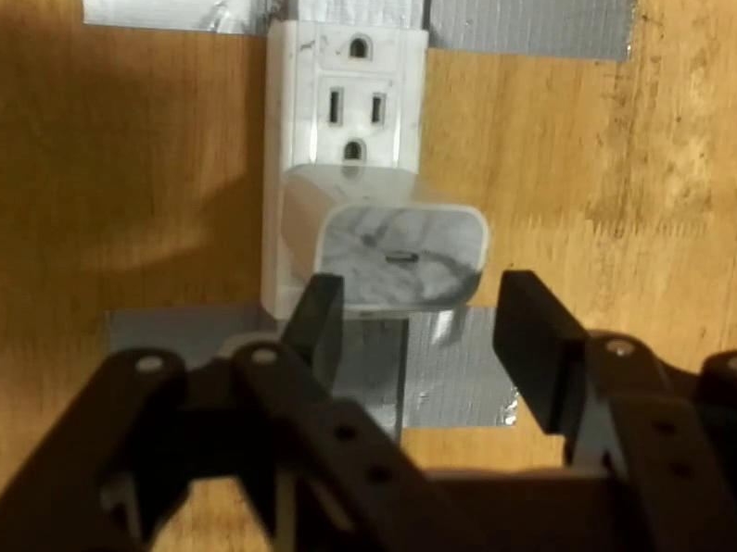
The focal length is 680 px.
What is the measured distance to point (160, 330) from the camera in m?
0.21

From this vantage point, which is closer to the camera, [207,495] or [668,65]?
[207,495]

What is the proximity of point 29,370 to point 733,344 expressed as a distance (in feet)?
0.88

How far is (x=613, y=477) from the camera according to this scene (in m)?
0.11

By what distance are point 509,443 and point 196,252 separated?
137 millimetres

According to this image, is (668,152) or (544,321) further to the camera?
(668,152)

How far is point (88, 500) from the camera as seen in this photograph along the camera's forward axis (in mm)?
83

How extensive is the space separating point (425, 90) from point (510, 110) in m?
0.03

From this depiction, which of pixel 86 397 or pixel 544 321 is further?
pixel 544 321

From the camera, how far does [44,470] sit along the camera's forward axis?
8.7 cm

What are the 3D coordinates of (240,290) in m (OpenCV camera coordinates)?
(-0.041, 0.005, 0.214)

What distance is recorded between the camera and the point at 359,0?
199 mm

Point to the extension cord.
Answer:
(349, 85)

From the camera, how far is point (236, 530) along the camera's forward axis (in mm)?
226

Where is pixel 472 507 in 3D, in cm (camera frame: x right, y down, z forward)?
(1.4, 3.2, 9.5)

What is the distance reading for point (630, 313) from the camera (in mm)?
273

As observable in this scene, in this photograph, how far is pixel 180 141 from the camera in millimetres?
202

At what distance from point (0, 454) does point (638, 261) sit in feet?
0.77
